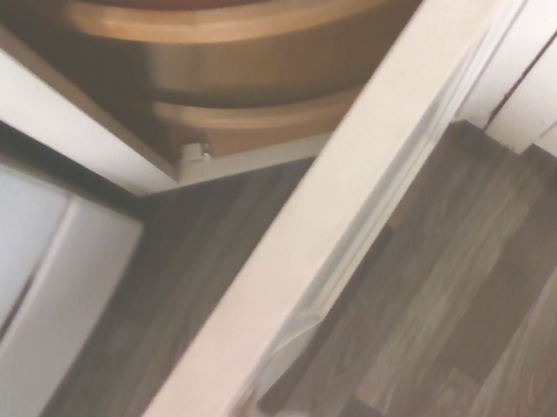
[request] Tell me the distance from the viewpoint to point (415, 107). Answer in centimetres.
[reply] 25.0
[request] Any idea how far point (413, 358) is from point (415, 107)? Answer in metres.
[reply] 0.817
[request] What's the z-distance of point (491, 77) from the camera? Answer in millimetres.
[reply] 871
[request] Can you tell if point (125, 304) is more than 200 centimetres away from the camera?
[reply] no
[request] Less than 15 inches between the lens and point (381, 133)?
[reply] yes
